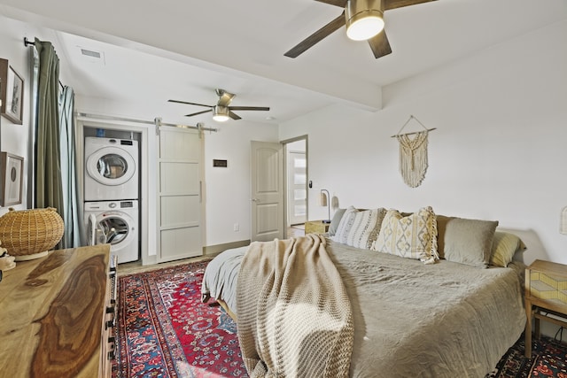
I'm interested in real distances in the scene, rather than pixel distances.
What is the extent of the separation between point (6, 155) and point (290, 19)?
202 centimetres

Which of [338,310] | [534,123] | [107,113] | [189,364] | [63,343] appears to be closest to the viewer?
[63,343]

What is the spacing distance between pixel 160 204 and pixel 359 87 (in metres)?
3.34

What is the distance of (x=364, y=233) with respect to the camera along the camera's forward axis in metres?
2.69

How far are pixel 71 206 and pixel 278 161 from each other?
136 inches

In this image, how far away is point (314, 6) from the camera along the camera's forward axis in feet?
6.16

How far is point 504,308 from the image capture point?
167 centimetres

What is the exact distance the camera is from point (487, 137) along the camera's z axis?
251cm

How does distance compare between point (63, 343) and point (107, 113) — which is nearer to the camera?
point (63, 343)

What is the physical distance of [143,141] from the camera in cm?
405

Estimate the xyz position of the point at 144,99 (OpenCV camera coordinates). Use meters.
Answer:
(-2.00, -1.29, 3.78)

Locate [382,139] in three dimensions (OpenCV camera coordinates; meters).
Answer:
(1.29, -0.65, 3.40)

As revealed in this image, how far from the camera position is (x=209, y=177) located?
4.64m

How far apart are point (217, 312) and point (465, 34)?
11.0ft

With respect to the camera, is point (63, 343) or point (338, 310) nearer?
point (63, 343)

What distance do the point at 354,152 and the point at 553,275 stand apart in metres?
2.41

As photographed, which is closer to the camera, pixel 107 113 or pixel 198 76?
pixel 198 76

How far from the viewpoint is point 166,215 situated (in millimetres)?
4164

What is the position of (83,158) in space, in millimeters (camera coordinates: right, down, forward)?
(-2770, -418, 3625)

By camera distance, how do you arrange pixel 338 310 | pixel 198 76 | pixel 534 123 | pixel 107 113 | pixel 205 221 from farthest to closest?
pixel 205 221 > pixel 107 113 > pixel 198 76 > pixel 534 123 > pixel 338 310

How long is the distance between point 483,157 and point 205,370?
3008 millimetres

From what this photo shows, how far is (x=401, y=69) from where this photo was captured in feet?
9.48

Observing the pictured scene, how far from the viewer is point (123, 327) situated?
226cm
